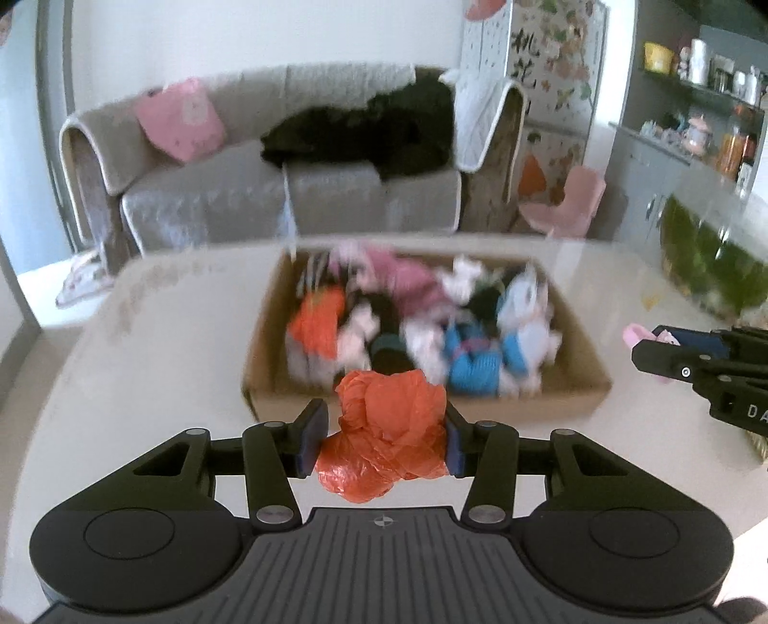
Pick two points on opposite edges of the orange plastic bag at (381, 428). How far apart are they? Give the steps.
Actual size ≈ 5.0 cm
Opposite edges: (381, 374), (382, 494)
Size in pixels = √((382 − 381)² + (494 − 374)²) = 120 px
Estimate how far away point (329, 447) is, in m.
0.14
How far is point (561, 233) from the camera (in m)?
1.27
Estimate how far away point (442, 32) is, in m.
1.33
